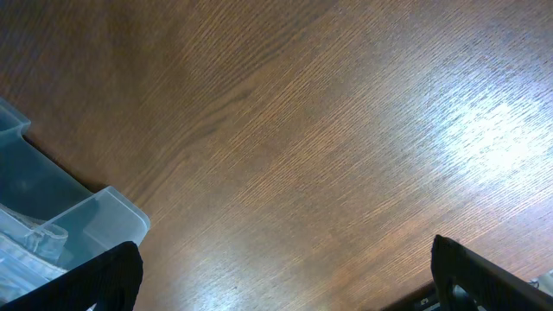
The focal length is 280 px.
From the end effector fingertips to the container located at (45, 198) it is 316 mm.
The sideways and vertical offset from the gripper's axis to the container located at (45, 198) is 245 mm left and 94 mm down.
